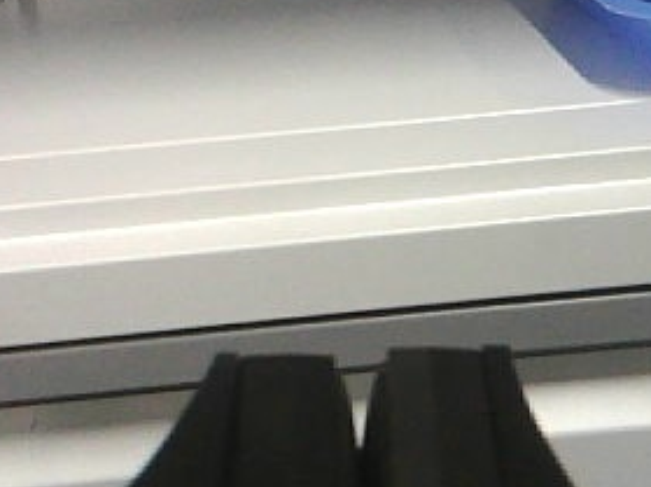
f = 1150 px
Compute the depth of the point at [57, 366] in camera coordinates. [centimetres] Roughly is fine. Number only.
34
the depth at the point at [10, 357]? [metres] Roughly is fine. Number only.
0.34
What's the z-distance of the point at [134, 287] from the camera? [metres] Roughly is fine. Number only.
0.33
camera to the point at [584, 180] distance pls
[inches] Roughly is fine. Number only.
14
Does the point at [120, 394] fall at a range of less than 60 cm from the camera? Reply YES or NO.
YES
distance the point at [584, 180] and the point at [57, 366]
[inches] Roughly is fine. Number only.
7
